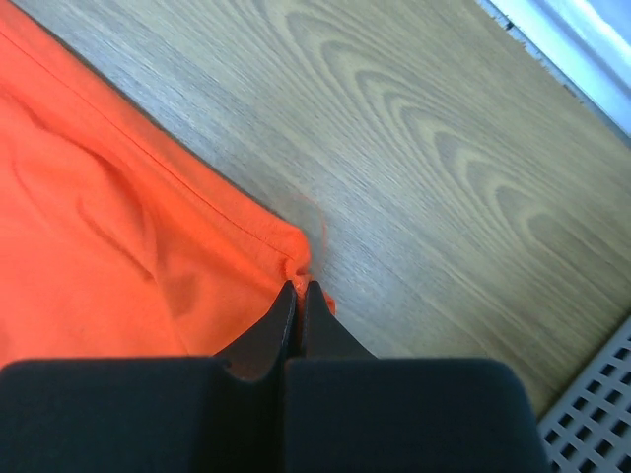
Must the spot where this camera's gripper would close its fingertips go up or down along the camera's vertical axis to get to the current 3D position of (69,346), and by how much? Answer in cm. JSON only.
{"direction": "down", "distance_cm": 2.9}

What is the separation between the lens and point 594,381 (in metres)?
0.186

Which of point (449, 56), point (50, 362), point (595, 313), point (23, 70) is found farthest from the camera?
point (595, 313)

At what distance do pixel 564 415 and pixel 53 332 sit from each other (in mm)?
242

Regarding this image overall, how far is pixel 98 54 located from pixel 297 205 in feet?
0.351

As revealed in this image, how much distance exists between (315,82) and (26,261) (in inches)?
5.91

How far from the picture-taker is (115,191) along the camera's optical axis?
0.541ft

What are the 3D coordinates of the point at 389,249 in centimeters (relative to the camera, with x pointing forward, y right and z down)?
(18.9, 3.5, 0.5)

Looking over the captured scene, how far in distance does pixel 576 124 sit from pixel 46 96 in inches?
9.60

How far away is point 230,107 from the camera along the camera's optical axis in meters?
0.173

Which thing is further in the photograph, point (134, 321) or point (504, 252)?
point (504, 252)

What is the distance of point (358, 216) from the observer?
0.608ft

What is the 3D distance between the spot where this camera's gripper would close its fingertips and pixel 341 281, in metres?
0.042

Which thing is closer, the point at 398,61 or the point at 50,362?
the point at 50,362

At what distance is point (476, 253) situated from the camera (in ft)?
0.637

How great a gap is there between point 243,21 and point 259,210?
84mm

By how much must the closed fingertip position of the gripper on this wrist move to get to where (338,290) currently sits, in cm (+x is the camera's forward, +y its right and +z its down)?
(3.9, 1.5, 0.5)

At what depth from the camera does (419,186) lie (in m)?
0.187

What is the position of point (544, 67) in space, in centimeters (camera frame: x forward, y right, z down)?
(18.8, 11.1, -8.4)

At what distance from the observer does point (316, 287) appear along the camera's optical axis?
14.1cm

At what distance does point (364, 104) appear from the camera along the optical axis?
0.180 metres

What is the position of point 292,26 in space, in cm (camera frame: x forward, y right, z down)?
(17.3, -1.1, -9.5)

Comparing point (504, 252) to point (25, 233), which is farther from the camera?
point (504, 252)

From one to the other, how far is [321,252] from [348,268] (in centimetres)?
1.5

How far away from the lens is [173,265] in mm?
170

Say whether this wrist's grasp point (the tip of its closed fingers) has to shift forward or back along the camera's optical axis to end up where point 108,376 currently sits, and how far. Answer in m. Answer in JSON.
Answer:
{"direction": "back", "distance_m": 0.116}

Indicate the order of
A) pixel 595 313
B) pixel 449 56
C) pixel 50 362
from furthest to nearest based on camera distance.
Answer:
1. pixel 595 313
2. pixel 449 56
3. pixel 50 362
